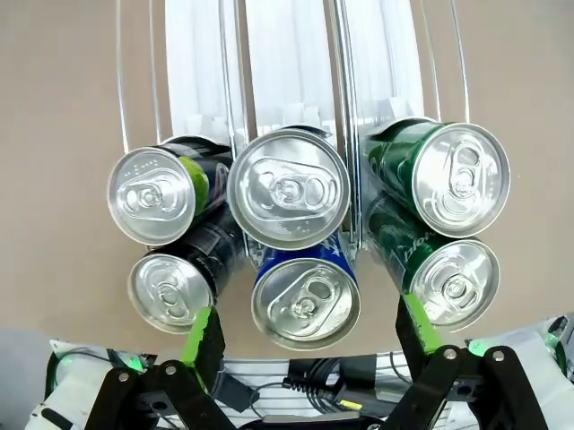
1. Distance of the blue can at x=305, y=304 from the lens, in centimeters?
14.6 cm
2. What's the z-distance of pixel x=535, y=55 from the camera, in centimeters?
22.4 cm
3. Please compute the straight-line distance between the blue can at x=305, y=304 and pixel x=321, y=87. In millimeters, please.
177 mm
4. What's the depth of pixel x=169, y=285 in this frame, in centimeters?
16.9 cm
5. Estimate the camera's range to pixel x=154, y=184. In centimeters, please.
15.2 cm
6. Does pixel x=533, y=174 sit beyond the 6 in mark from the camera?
yes
